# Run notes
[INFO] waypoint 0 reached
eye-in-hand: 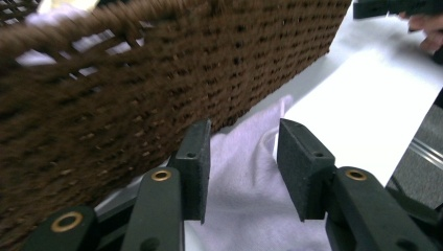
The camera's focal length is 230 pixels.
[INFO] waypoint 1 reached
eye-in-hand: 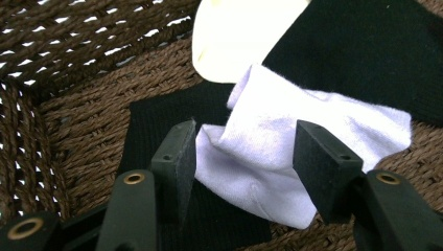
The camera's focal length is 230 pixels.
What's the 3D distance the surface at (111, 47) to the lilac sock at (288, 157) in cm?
14.4 cm.
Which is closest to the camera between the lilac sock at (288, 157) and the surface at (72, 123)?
The lilac sock at (288, 157).
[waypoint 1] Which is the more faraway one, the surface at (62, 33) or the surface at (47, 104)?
The surface at (47, 104).
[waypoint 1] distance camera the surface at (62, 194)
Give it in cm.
14.5 cm.
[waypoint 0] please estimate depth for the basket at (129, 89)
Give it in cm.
10.8 cm.
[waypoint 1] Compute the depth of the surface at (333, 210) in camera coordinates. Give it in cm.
7.1 cm.
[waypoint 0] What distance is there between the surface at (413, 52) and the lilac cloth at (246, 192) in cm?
34.3 cm.
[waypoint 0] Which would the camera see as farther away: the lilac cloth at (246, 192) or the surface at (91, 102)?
The lilac cloth at (246, 192).
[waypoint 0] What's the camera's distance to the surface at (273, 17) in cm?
15.6 cm.
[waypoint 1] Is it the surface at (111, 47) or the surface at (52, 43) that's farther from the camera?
The surface at (111, 47).
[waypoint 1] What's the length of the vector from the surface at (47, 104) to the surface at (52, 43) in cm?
5.2 cm.
